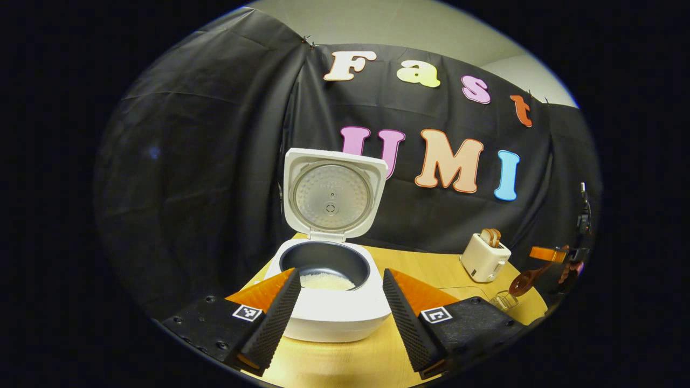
range to pixel (234, 174): 22.8 in.
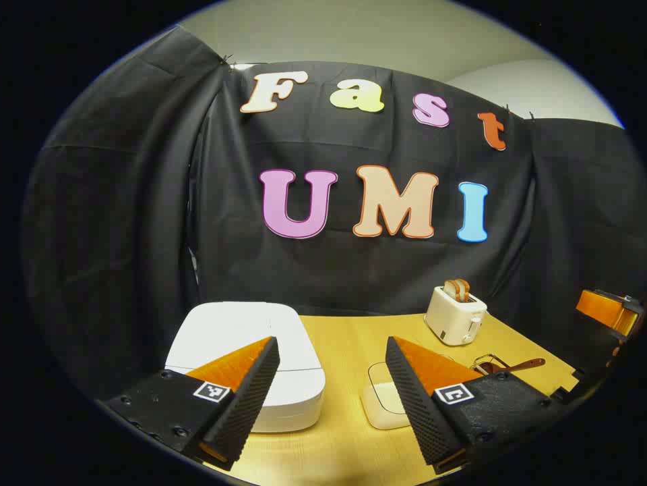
range to pixel (474, 237): 28.3 in.
